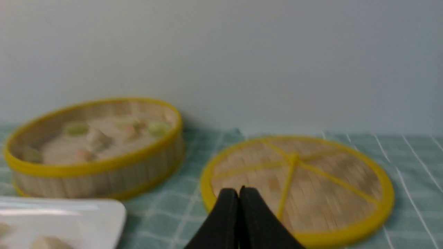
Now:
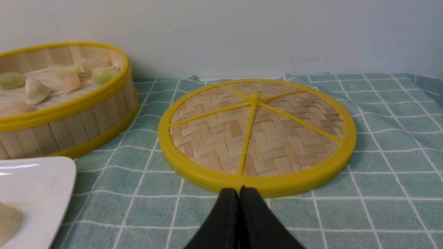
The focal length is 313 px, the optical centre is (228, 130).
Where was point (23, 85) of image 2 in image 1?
[86, 134]
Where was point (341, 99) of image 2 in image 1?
[380, 159]
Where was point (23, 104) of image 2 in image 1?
[85, 151]
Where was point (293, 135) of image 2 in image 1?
[330, 193]
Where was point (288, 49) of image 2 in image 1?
[327, 109]
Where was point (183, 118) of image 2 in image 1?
[224, 170]
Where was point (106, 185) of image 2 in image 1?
[149, 228]
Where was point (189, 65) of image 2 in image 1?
[231, 120]
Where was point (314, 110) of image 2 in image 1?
[352, 170]
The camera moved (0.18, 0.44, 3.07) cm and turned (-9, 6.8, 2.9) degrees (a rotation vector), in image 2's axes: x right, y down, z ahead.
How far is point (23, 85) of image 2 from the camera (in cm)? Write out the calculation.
Same point in image 1: (86, 134)
Lens distortion: small
With the camera's turn undone = (86, 134) rotated by (9, -6.8, -2.9) degrees = (36, 92)
Parallax in x = 36 - 23 = 13 px
Pixels from centre = 36 - 228 = -192 px
Depth = (focal length × move right - pixels from centre × move ahead) / parallax = (313 × 0.18 - (-192) × 3.07) / 13 = (56.34 - (-589.44)) / 13 = 645.78 / 13 = 49.7 cm
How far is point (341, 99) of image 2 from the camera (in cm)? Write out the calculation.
Same point in image 1: (380, 159)
Lens distortion: small
With the camera's turn undone = (380, 159) rotated by (9, -6.8, -2.9) degrees = (336, 103)
Parallax in x = 336 - 341 = -5 px, too small to triangulate
Depth by eye ≈ 48.7 cm
